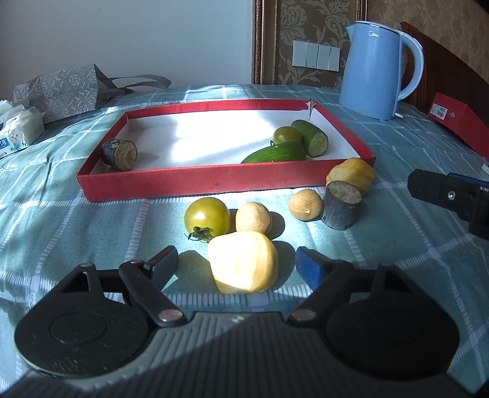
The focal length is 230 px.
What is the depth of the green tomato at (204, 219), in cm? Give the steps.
Physical span ≈ 3.4 cm
Endpoints: (184, 225), (229, 212)
Span in pixels = sqrt((229 - 184)^2 + (225 - 212)^2) = 47 px
Distance from the camera = focal length * physical span / span in pixels = 230 * 3.4 / 47 = 16.6 cm
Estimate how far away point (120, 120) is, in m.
0.299
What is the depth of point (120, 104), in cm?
47.1
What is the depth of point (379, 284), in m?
0.070
